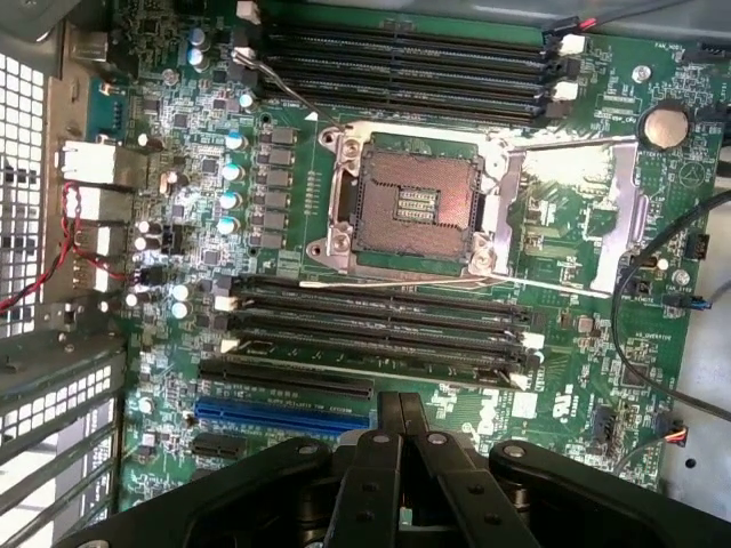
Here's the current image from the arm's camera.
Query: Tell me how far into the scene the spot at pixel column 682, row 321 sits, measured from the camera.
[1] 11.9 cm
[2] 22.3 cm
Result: 2
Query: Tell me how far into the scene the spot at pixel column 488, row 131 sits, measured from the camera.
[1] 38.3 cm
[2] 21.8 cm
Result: 2
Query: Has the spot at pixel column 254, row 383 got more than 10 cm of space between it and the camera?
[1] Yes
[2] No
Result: 1
